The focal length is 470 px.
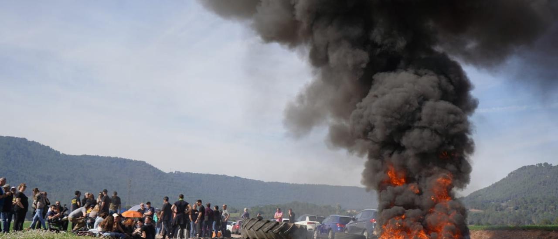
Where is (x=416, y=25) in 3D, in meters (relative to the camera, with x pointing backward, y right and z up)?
(-19.09, 5.61, 3.84)

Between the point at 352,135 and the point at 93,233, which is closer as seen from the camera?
the point at 93,233

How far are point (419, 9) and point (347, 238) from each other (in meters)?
10.5

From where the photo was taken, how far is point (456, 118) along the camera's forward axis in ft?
51.6

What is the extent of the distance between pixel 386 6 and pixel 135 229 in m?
13.1

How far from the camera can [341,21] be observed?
19.0 metres

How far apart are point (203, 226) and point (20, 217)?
9.13 meters

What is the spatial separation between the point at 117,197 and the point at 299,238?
9.76 m

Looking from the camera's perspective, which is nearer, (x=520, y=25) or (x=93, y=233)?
(x=93, y=233)

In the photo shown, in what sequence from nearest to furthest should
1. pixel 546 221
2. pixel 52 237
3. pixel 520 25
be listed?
pixel 52 237 < pixel 520 25 < pixel 546 221

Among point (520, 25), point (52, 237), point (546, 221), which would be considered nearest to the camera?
point (52, 237)

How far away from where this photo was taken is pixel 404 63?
18.1m

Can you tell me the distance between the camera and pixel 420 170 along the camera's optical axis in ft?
52.1

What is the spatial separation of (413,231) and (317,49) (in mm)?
8918

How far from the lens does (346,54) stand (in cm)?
1842

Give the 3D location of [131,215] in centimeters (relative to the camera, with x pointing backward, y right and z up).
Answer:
(-2817, -891, -580)

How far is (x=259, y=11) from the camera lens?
21.3 meters

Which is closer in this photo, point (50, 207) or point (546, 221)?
point (50, 207)

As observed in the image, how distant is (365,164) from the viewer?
17531 millimetres

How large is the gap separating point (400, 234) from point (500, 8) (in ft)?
32.9

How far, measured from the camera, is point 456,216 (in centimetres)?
1484

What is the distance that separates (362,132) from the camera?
57.1ft

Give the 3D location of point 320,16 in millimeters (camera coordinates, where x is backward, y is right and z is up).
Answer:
(-19703, 1758, 4335)
